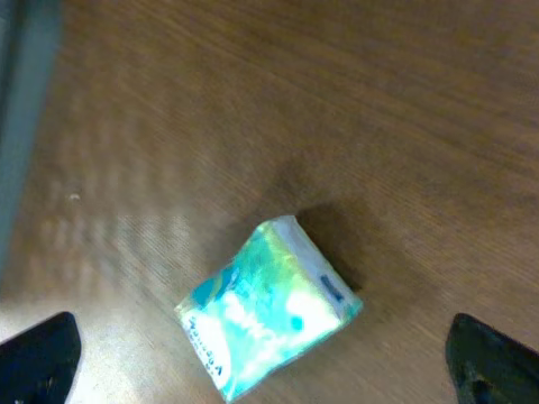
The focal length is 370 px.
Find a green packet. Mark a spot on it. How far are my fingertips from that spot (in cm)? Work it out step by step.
Where the fingertips would meet: at (257, 334), depth ~ 9.5 cm
Green packet: at (277, 302), depth ~ 14.1 cm
Forward = object depth - fingertip depth = 14.1 - 9.5 = 4.6 cm
Right of the fingertips ~ 0.8 cm
Down from the fingertips ~ 0.4 cm
Distance = sqrt(forward**2 + right**2 + down**2) = sqrt(4.6**2 + 0.8**2 + 0.4**2) = 4.7 cm
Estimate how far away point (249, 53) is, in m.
0.19
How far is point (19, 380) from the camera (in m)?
0.07
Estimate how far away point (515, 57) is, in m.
0.12
